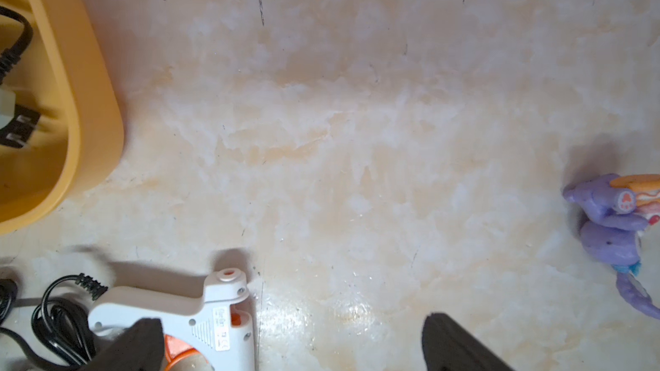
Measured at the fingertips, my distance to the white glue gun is 13 centimeters.
